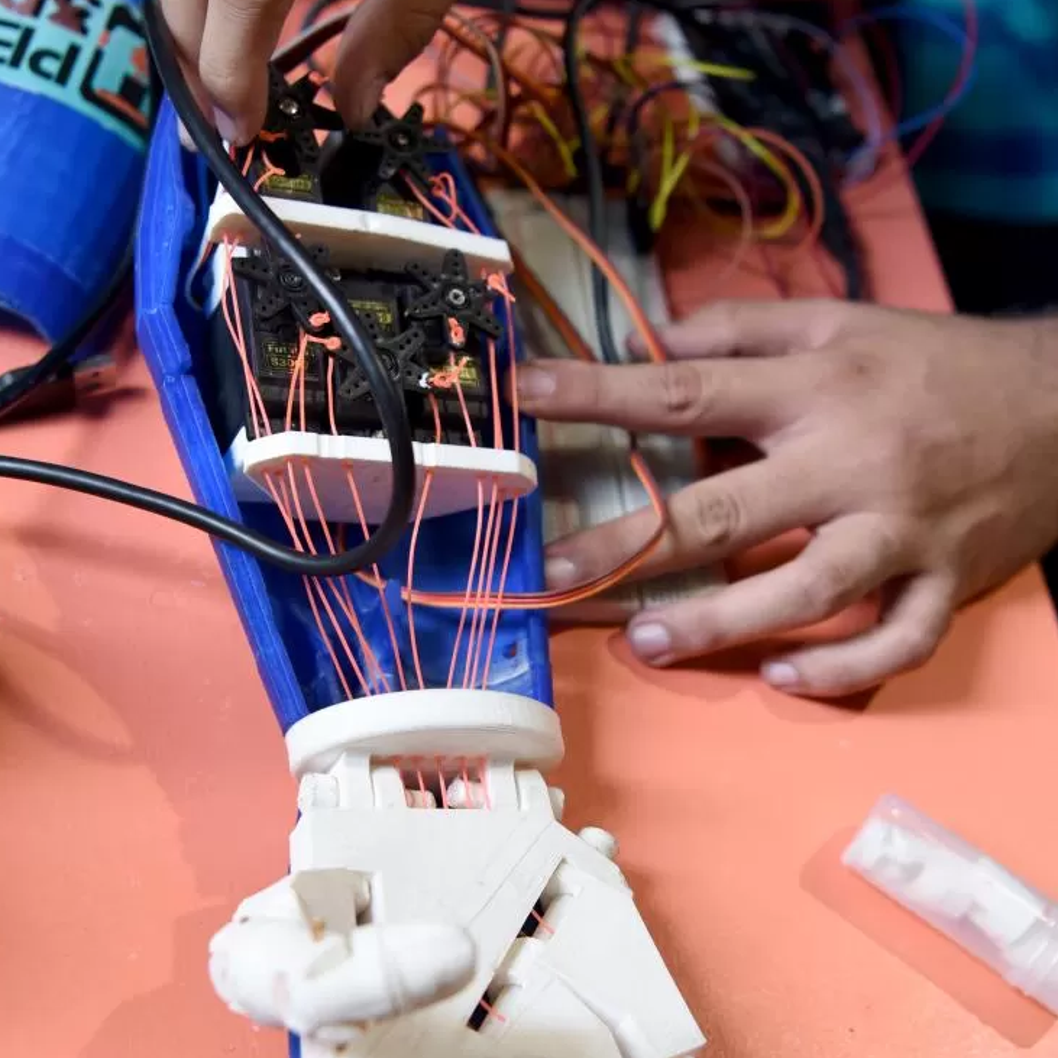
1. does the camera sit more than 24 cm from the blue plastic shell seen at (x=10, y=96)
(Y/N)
Y.
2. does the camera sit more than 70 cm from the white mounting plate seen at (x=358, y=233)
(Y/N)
N.
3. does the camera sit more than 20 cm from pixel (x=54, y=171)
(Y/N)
Y.
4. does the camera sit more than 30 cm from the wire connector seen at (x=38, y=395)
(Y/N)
Y.
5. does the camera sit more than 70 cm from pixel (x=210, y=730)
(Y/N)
N.
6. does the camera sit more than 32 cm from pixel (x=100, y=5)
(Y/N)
Y.
